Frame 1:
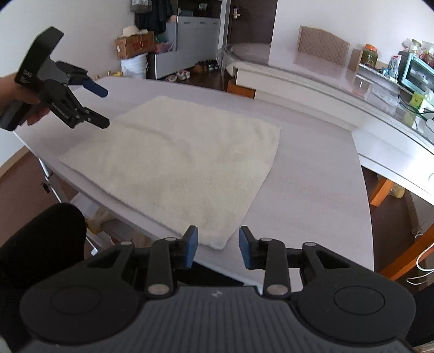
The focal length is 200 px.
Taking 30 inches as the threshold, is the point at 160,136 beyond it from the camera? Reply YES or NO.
NO.

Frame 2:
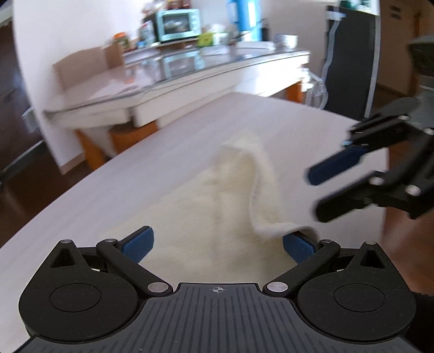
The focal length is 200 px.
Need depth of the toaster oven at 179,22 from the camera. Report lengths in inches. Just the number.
54.2

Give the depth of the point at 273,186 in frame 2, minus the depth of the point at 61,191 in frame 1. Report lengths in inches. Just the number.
-9.6

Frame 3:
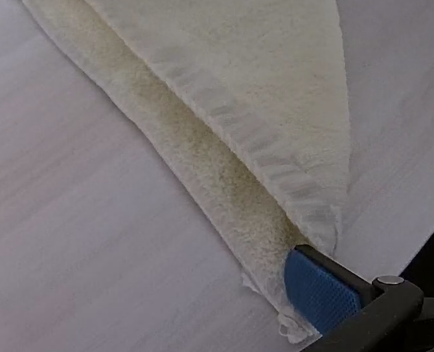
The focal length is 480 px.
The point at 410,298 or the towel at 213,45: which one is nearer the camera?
point at 410,298

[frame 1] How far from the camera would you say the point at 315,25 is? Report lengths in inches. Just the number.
45.4

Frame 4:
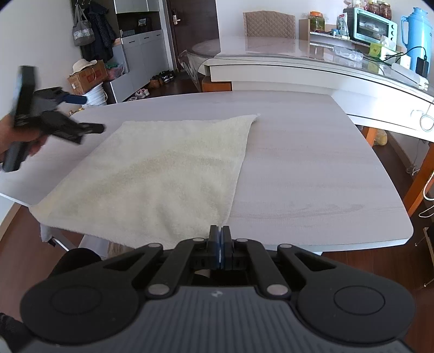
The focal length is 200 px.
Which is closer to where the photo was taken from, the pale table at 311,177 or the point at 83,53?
pale table at 311,177

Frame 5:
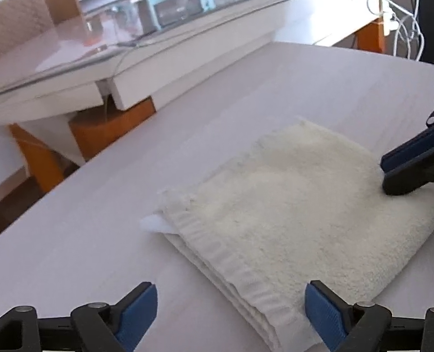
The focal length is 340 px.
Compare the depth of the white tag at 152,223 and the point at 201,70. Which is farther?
point at 201,70

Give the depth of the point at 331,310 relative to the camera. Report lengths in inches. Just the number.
4.3

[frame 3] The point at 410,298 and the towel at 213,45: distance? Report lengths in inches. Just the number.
6.5

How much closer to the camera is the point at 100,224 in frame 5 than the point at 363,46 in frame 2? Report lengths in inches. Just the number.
15.6

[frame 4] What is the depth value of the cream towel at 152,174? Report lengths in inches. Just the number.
10.0

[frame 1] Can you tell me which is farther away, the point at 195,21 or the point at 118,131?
point at 195,21

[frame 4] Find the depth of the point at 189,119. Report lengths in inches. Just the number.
14.1

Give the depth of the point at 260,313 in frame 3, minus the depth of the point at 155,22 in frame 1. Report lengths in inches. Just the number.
-61.2

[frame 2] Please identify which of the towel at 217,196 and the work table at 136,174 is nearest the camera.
towel

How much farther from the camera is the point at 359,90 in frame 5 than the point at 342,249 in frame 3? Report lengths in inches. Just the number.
6.5

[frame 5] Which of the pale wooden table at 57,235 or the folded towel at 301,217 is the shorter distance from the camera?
folded towel

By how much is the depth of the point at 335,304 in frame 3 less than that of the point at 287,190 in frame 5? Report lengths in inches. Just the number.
4.0

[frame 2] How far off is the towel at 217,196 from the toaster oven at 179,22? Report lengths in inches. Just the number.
72.2

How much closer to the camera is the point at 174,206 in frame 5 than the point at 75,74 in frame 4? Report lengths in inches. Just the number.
46.5

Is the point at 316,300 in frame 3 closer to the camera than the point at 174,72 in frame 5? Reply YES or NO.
YES.

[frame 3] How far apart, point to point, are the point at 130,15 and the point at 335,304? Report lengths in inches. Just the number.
7.4

